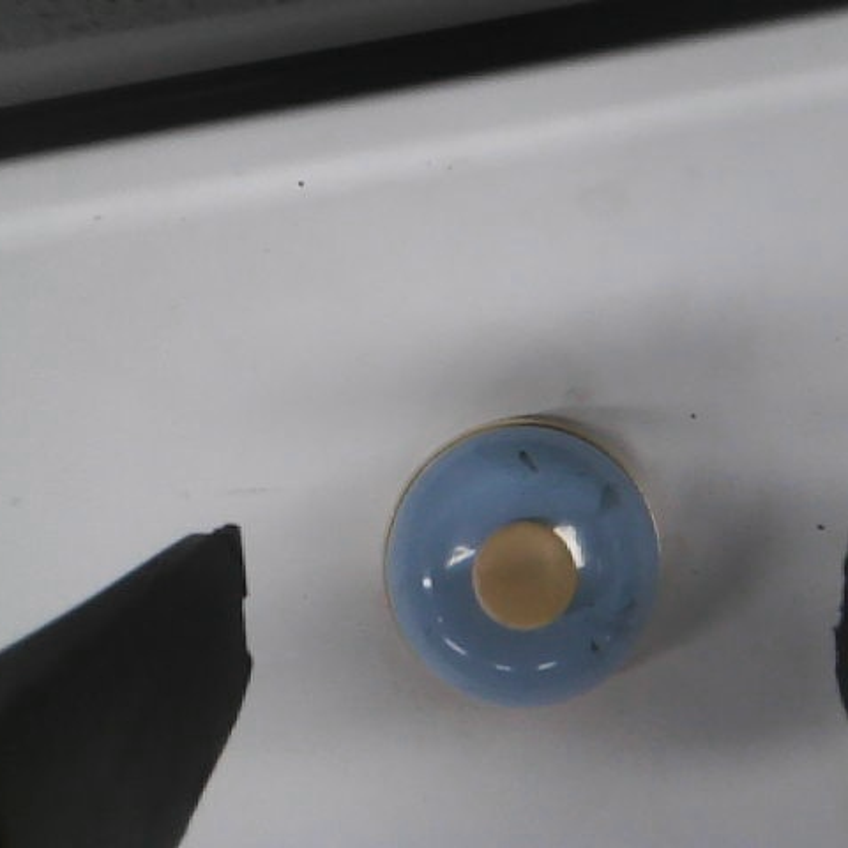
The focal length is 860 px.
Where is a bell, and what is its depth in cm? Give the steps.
Location: (523, 562)
Opposite edges: (522, 417), (522, 704)
Apparent size = 704 - 417 = 287 px
Real size: about 6.1 cm
Distance from the camera = focal length * real size / apparent size = 860 * 6.1 / 287 = 18.3 cm
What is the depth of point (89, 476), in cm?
21.6
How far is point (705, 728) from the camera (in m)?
0.21
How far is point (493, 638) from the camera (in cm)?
17.9
